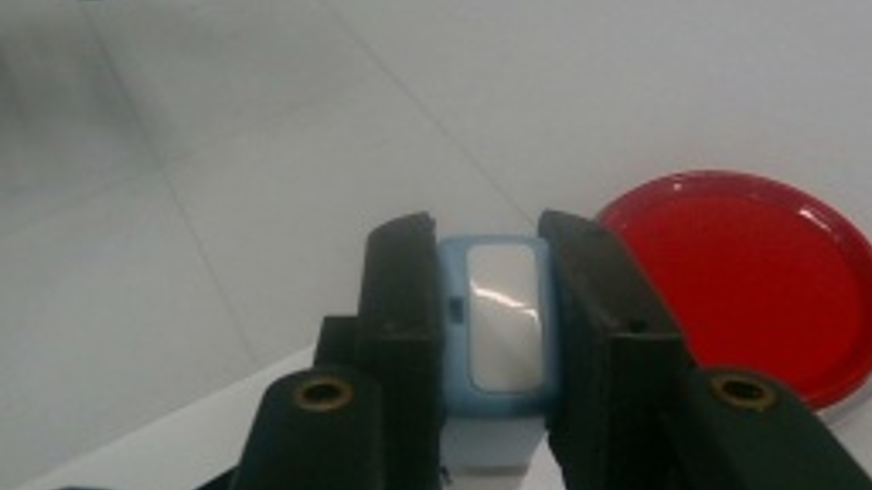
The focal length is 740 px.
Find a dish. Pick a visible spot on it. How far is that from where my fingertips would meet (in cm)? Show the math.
Where the fingertips would meet: pixel (478, 290), depth ≈ 11.2 cm
Dish: pixel (754, 287), depth ≈ 18.7 cm
Forward = object depth - fingertip depth = 18.7 - 11.2 = 7.5 cm
Right of the fingertips ≈ 7.6 cm
Down from the fingertips ≈ 0.5 cm
Straight-line distance = √(forward² + right² + down²) = √(7.5² + 7.6² + 0.5²) = 10.7 cm
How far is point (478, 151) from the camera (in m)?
0.25
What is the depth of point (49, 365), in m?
0.21
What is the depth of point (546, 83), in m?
0.27
